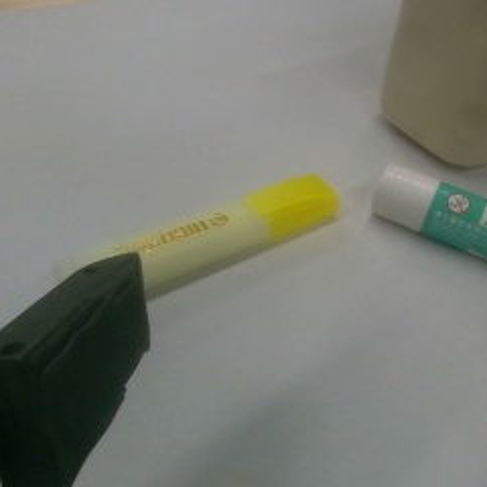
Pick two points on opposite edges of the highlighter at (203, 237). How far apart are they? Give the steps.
Physical size ~ 2.3 cm
Opposite edges: (196, 218), (215, 270)
Size in the image = sqrt((215 - 196)**2 + (270 - 218)**2) = 55 px
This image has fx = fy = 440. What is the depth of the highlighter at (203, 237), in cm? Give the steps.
Depth = focal length * physical size / size in the image = 440 * 2.3 / 55 = 18.4 cm
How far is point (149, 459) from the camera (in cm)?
13.3
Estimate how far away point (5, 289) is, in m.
0.168
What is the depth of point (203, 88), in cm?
28.6
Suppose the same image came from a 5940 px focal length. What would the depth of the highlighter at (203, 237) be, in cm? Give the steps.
Depth = focal length * physical size / size in the image = 5940 * 2.3 / 55 = 248.4 cm
